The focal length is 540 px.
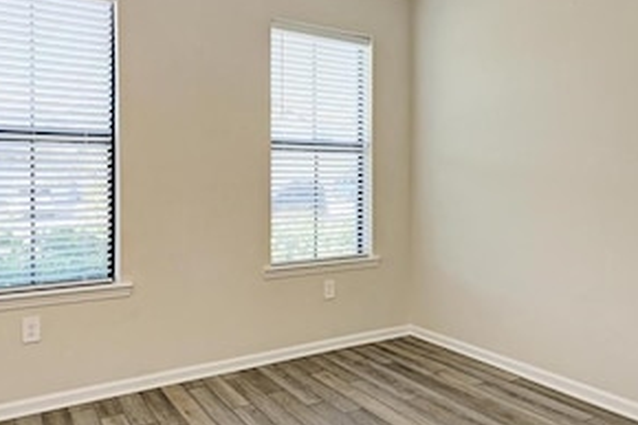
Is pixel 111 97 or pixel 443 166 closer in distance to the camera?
pixel 111 97

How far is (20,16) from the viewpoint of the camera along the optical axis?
2.70 m

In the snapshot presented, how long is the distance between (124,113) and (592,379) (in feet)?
9.62

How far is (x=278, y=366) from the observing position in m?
3.48

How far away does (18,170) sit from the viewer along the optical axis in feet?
9.02

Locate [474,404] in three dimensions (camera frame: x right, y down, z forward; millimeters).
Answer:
(824, 1003, 2926)

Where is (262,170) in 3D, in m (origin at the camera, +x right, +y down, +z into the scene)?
(-0.36, -0.28, 3.45)

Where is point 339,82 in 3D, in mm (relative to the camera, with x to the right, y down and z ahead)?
(152, -953, 3837)

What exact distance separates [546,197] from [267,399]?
6.43 feet

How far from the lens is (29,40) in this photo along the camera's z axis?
273cm

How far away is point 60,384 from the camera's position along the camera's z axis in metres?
2.89

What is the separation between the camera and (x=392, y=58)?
3.99 metres

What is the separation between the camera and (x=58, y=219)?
113 inches

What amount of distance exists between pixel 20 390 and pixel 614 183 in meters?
3.22

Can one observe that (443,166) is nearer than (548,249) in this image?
No

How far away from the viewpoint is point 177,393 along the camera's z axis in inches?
120

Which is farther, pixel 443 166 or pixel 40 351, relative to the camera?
pixel 443 166

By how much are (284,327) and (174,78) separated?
1734 mm

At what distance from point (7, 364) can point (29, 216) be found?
28.9 inches

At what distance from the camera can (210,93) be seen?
321 centimetres

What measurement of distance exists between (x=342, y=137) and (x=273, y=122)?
587 millimetres
